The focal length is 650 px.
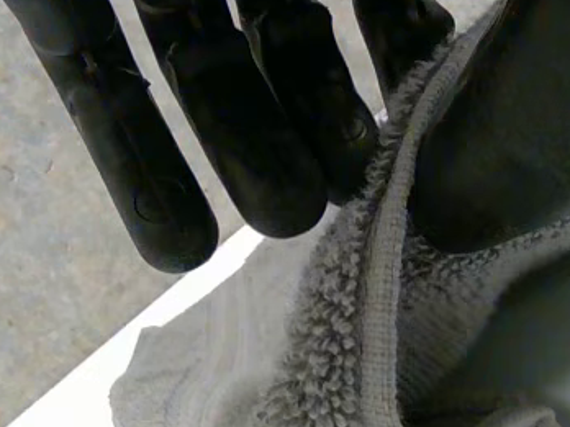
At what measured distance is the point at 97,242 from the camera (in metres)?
0.61

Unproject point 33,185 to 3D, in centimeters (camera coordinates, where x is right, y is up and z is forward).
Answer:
(-21.6, 2.3, 59.1)

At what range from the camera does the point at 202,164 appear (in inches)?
24.83

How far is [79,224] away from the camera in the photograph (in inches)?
23.74

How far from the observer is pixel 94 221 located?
0.61 m

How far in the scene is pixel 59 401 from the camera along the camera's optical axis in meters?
0.55

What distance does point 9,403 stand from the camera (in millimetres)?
590

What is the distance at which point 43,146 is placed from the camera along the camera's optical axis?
592mm

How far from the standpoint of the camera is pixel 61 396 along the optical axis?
0.55m

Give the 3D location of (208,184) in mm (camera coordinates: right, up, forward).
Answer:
(-71, 27, 636)

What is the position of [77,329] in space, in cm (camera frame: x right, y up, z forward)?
(-18.7, -10.7, 60.5)

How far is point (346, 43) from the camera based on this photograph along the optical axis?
67.4cm
